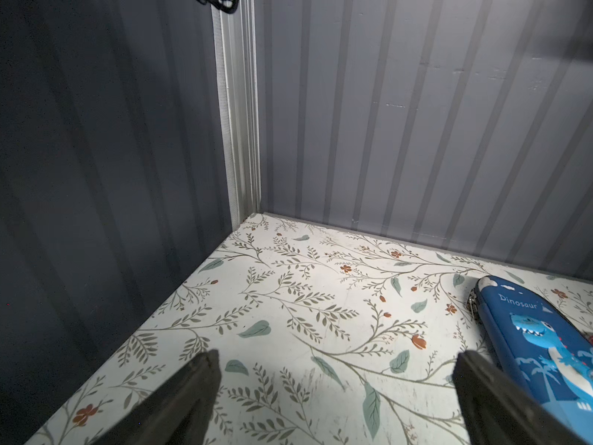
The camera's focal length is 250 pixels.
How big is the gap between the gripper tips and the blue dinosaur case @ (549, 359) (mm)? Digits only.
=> 250
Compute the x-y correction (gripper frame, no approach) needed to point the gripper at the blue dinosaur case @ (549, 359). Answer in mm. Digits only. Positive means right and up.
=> 200, -121
